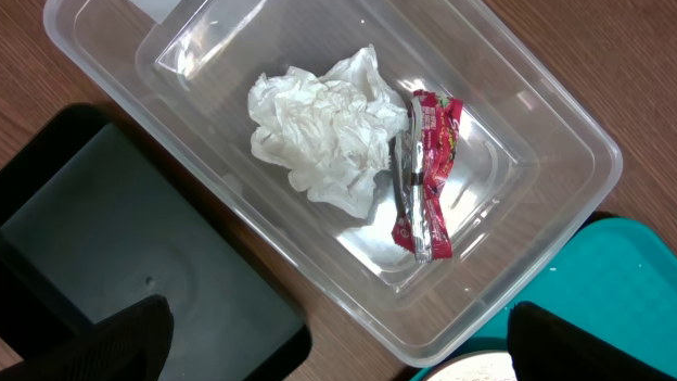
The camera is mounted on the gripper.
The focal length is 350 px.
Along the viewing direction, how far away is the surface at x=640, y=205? 31.7 centimetres
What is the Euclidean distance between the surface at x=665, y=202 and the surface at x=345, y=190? 29.8 centimetres
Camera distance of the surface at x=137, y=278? 32.0 centimetres
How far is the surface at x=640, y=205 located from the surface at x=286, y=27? 35.7 centimetres
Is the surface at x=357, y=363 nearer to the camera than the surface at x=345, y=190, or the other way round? the surface at x=345, y=190
